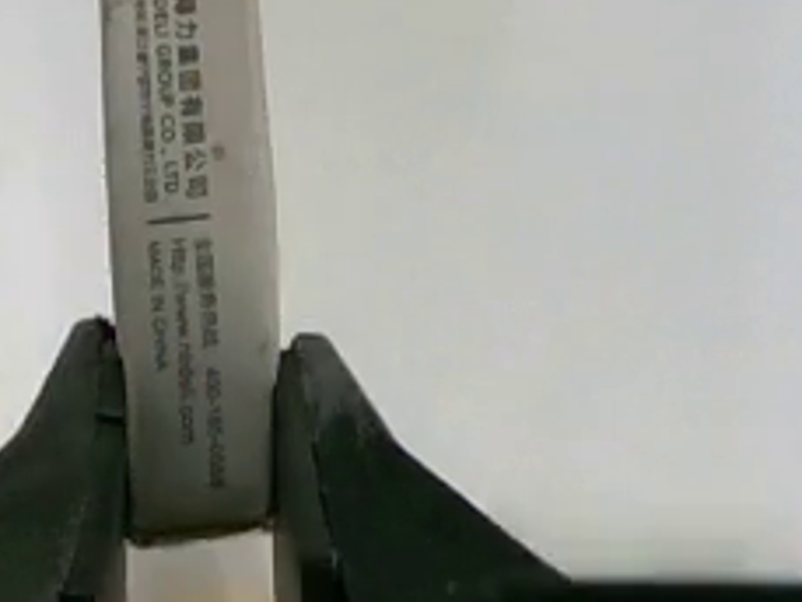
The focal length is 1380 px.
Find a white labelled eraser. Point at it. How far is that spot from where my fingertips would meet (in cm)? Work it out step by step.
Where the fingertips would meet: at (206, 364), depth ≈ 14.9 cm
White labelled eraser: at (187, 85), depth ≈ 15.5 cm
Forward = object depth − fingertip depth = 15.5 − 14.9 = 0.6 cm
Right of the fingertips ≈ -0.2 cm
Down from the fingertips ≈ -3.0 cm
Distance = √(forward² + right² + down²) = √(0.6² + (-0.2)² + (-3.0)²) = 3.1 cm
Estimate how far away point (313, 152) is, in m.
0.34
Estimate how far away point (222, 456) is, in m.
0.15
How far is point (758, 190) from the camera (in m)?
0.40
